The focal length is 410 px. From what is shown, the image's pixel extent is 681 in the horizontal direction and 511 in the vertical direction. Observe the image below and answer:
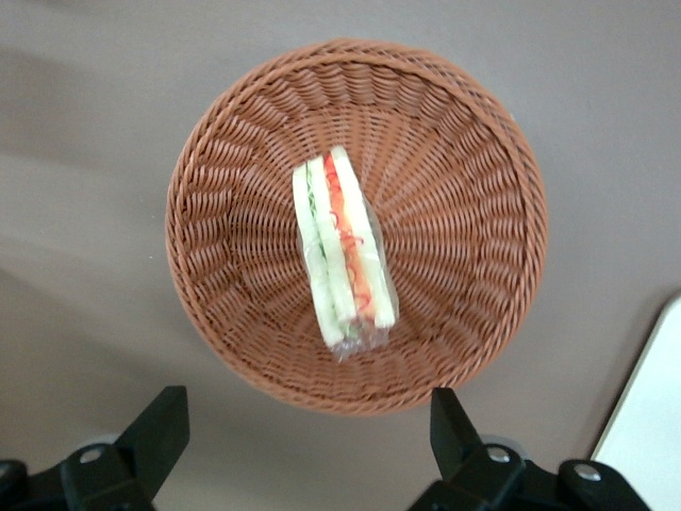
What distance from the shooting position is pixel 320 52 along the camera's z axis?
286 millimetres

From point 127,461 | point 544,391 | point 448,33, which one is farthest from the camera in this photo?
point 544,391

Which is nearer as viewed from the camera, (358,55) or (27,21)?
(358,55)

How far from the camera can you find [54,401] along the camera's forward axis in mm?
431

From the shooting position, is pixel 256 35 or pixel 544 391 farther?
pixel 544 391

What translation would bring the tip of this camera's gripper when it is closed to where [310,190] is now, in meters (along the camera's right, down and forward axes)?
(-0.013, -0.106, 0.146)

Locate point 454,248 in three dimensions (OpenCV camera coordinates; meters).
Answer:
(0.096, -0.011, 0.354)

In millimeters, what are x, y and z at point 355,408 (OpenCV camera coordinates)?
(11, 126, 353)

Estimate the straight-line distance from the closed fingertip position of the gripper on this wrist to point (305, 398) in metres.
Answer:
0.202

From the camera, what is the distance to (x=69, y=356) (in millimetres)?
417

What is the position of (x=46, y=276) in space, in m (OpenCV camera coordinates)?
(-0.287, 0.015, 0.397)

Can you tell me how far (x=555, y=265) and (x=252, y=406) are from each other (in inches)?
12.72

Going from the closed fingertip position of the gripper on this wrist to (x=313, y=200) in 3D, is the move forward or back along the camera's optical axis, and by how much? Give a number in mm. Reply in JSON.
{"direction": "forward", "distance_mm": 141}

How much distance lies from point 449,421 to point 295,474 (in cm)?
37.6

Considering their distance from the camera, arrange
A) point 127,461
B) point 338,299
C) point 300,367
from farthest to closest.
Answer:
point 300,367 → point 338,299 → point 127,461

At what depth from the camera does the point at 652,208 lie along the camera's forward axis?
355 mm

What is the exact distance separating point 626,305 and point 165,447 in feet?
1.319

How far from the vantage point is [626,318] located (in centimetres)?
38.0

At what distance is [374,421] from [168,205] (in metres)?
0.283

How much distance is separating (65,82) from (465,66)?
0.338 m

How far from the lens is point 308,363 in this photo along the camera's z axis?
1.232ft

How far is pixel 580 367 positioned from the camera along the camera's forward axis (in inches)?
15.52

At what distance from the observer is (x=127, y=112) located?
1.164 feet

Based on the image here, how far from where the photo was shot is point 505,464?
9.9 cm

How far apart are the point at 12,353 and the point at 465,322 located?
45.0 centimetres

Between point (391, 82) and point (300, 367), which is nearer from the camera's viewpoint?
point (391, 82)

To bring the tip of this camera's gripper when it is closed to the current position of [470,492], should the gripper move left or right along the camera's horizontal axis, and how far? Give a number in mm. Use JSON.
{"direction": "right", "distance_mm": 39}
